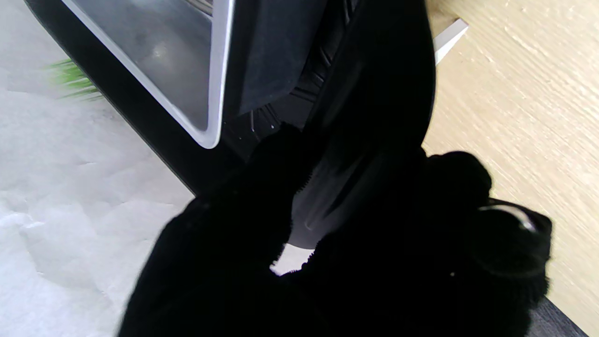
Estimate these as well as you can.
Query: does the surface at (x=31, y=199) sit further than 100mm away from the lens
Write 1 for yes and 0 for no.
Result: 1
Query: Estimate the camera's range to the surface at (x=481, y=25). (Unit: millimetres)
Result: 229mm
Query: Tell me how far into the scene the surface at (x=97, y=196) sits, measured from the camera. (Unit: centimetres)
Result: 30.5cm
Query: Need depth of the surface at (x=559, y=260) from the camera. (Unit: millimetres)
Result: 325mm
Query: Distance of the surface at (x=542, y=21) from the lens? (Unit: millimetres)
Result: 198mm
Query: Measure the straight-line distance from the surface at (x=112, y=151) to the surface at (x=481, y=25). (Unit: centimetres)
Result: 43.5cm
